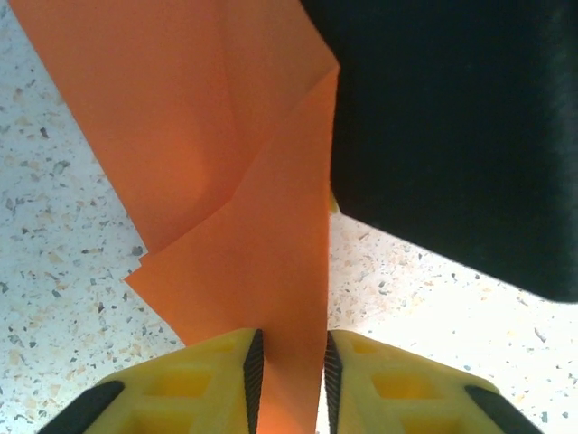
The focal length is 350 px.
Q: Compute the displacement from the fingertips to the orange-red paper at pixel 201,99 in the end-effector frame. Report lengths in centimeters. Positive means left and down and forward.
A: (2.9, -5.6, 4.4)
